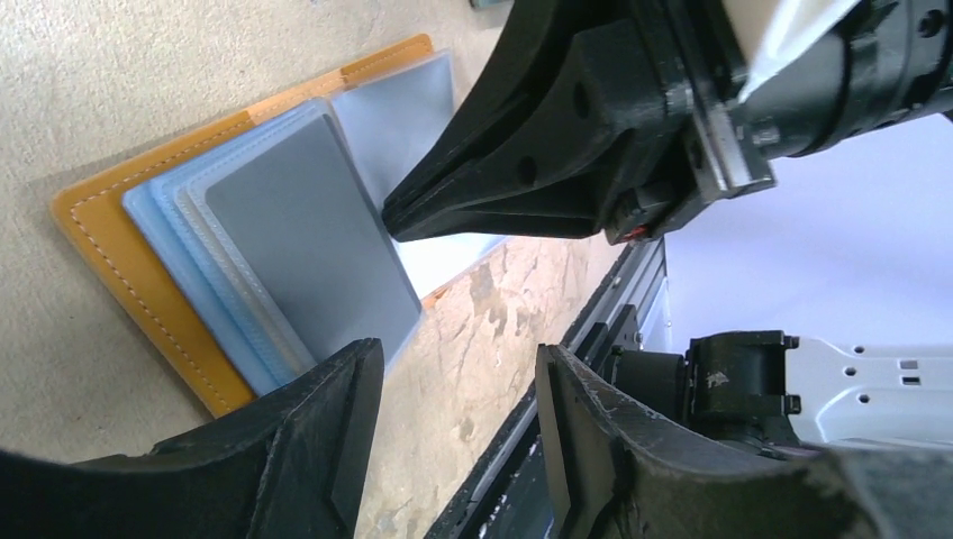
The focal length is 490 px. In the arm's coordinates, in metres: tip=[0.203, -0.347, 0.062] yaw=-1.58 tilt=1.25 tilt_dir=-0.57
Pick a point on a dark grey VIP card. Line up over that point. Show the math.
Dark grey VIP card: pixel (289, 204)
Where the gripper would land: (334, 345)
Error right in the picture: about -0.032 m
Error up in the picture: about 0.044 m
Picture right, in the arm's axes = (cos(yaw), sin(yaw)) = (cos(-1.58), sin(-1.58)) = (-0.009, -1.000)
Picture up, in the arm's axes = (-sin(yaw), cos(yaw)) = (1.000, -0.009)
Move = error right * picture right + error up * picture up = -0.032 * (-0.009, -1.000) + 0.044 * (1.000, -0.009) = (0.044, 0.032) m
Target = tip + move = (0.203, -0.347) + (0.044, 0.032) = (0.247, -0.315) m
Distance to move = sqrt(0.044^2 + 0.032^2) = 0.054 m
Already lined up (within 0.02 m)? 0.054 >= 0.02, so no
